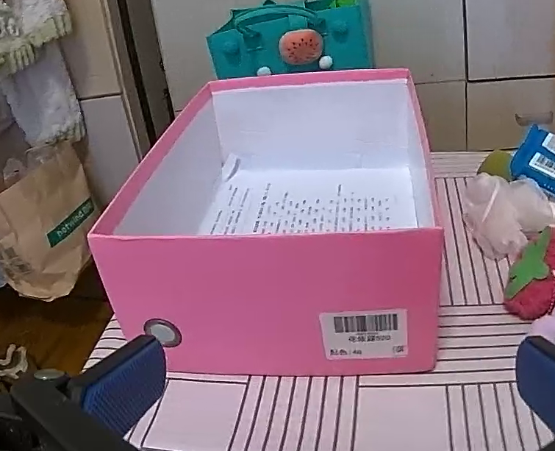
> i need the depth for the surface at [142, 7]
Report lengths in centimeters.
Estimated at 122.7 centimeters.
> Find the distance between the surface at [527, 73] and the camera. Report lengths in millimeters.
I'd estimate 1175 millimeters.
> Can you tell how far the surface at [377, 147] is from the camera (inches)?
The surface at [377, 147] sits about 21.4 inches away.
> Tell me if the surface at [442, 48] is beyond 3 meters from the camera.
No
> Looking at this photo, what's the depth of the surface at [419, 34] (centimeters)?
Roughly 115.5 centimeters from the viewpoint.
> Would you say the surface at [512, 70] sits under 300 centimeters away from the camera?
Yes
